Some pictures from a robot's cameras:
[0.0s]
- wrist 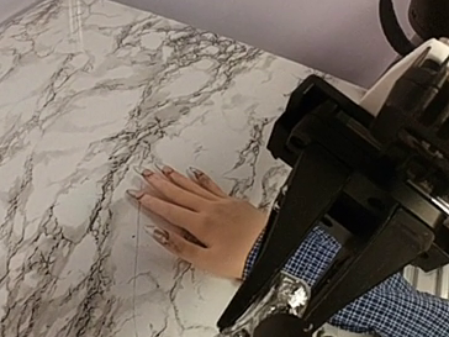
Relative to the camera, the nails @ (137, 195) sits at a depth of 43.0 centimetres.
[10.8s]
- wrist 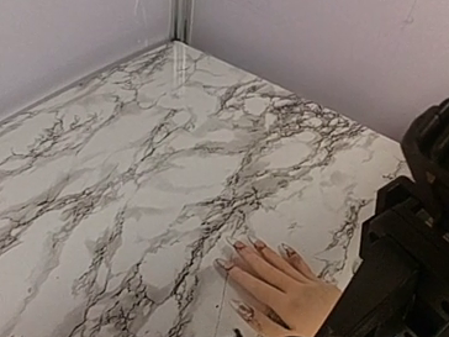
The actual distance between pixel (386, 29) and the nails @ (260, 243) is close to 39.3 centimetres.
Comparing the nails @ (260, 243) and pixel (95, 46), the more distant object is pixel (95, 46).
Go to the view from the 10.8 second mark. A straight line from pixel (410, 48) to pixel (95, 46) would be 54.0 centimetres long.
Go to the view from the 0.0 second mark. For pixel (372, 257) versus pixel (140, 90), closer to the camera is pixel (372, 257).
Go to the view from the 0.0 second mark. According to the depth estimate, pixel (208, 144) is 50.2 centimetres from the camera.
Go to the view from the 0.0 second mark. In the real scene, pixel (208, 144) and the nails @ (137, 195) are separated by 11.6 centimetres, point to point.
